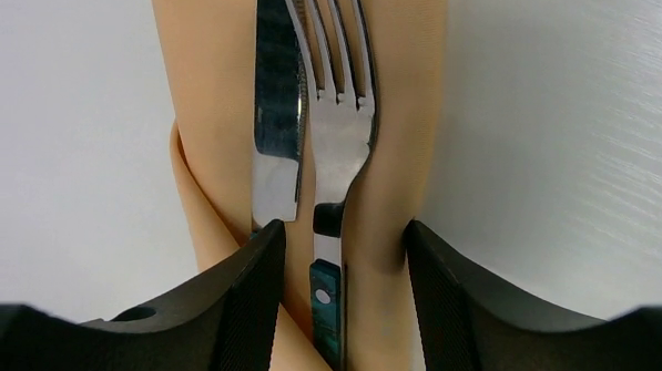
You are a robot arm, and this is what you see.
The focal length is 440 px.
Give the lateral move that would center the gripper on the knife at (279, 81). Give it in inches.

left: 0.8 in

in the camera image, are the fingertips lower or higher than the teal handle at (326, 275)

higher

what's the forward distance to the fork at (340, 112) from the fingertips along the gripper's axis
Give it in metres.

approximately 0.016 m

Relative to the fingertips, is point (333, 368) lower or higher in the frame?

lower

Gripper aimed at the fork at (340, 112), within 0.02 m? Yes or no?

no

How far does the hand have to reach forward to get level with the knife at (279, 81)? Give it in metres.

approximately 0.027 m

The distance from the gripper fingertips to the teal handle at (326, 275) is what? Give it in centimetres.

approximately 1.6 cm

